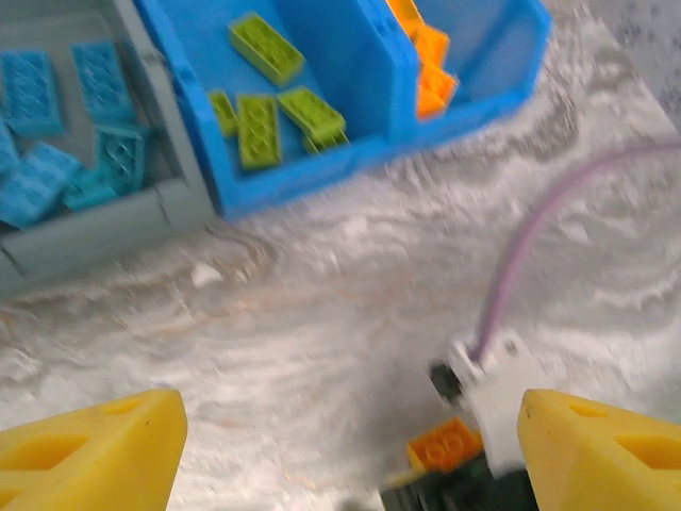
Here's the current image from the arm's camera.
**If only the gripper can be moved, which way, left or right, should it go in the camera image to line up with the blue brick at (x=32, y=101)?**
left

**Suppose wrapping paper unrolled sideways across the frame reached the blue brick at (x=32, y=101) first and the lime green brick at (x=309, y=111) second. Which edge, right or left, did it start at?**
left

